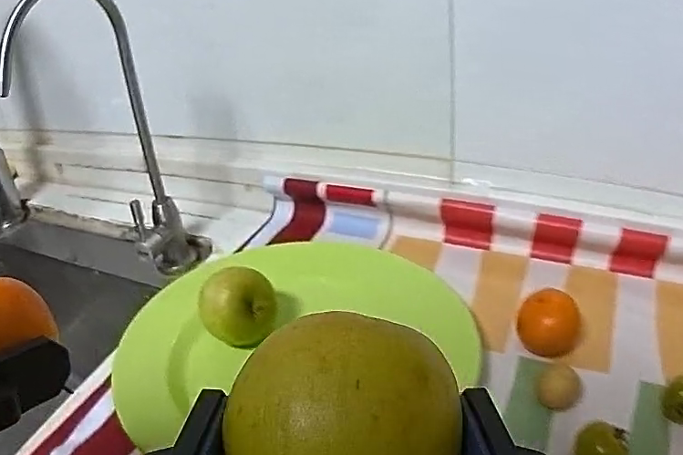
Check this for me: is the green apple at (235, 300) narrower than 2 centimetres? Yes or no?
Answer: No.
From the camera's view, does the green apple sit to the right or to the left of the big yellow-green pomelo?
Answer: left
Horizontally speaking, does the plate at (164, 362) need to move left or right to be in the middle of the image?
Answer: right
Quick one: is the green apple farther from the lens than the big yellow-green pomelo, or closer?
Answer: farther
